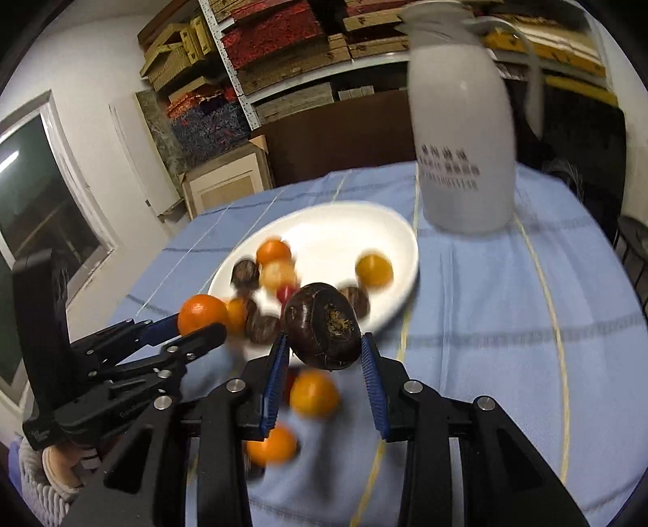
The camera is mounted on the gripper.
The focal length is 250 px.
viewer distance to pixel (x=474, y=198) - 24.3 cm
pixel (x=433, y=215) depth from viewpoint - 30.7 cm
distance from camera to pixel (x=471, y=112) - 18.3 cm
greater camera distance (pixel (x=371, y=163), pixel (x=321, y=411)) - pixel (x=371, y=163)
measured depth of pixel (x=476, y=161) - 21.3 cm
pixel (x=313, y=264) camera depth - 32.2 cm
distance from pixel (x=313, y=264) to pixel (x=371, y=163) - 87.0 cm
